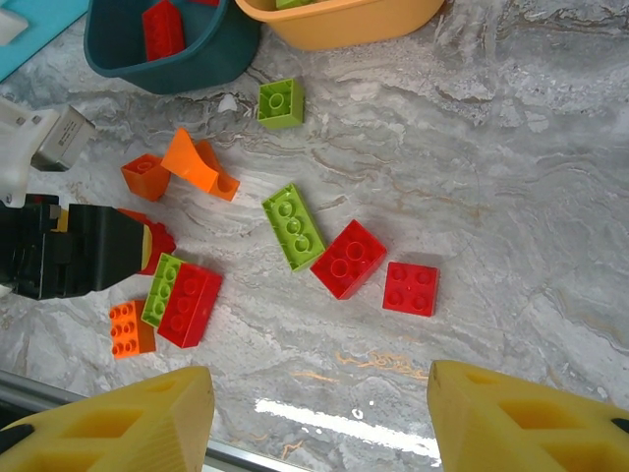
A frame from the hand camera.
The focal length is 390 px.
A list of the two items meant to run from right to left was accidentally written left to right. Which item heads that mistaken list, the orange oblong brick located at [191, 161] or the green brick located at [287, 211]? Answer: the orange oblong brick
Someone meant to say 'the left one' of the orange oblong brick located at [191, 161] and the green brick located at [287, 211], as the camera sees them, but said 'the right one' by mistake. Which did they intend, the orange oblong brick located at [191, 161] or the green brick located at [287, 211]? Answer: the orange oblong brick
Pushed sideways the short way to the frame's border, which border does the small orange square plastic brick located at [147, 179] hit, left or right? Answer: left
